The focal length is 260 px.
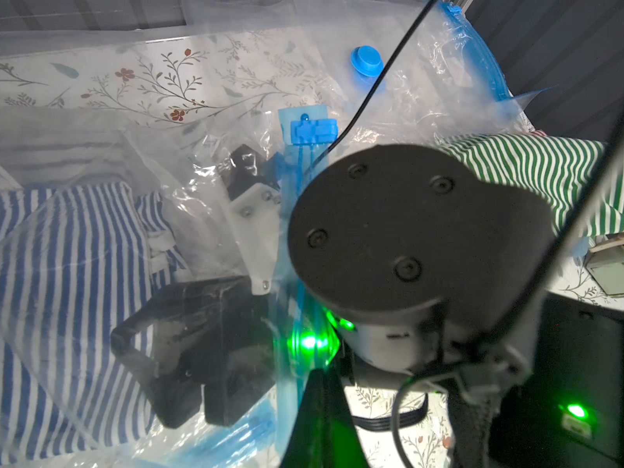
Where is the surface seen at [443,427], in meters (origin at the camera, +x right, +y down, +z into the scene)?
(0.144, 0.198, 0.280)

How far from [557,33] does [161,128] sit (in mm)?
628

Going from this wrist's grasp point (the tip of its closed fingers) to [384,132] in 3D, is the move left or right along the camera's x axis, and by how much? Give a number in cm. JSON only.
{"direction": "right", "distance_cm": 10.4}

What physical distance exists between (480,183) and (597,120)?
0.575m

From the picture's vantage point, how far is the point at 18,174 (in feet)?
0.864

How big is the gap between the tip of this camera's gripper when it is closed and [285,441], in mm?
31

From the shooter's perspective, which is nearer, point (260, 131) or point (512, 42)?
point (260, 131)

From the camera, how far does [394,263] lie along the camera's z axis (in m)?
0.062

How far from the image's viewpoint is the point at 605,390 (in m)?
0.086

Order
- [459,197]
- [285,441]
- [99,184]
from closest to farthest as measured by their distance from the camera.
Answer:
[459,197] → [285,441] → [99,184]

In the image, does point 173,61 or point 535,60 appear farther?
point 535,60

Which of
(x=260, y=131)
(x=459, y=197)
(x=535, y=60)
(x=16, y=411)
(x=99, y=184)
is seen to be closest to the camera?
(x=459, y=197)

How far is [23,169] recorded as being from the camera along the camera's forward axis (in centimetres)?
26.5

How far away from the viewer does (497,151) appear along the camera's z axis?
33.1cm

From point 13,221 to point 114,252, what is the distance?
0.291 feet

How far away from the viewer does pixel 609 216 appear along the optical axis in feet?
1.116

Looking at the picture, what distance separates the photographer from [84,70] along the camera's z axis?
0.311m

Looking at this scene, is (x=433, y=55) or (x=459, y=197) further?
(x=433, y=55)

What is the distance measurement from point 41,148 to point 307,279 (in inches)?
13.96

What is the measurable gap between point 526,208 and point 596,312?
8.0 cm

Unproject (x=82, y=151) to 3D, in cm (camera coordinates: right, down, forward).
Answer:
(-23.9, -8.1, 28.4)

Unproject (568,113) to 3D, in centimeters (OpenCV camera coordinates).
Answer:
(45.3, -19.9, 44.1)

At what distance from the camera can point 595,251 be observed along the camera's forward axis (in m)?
0.386

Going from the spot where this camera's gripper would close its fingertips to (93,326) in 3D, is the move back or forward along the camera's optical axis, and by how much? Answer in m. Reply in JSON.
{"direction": "forward", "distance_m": 0.131}

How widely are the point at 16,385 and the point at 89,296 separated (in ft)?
0.226

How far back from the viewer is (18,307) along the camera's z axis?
220 millimetres

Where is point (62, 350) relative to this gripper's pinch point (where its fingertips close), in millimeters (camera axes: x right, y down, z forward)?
(-202, 37, 122)
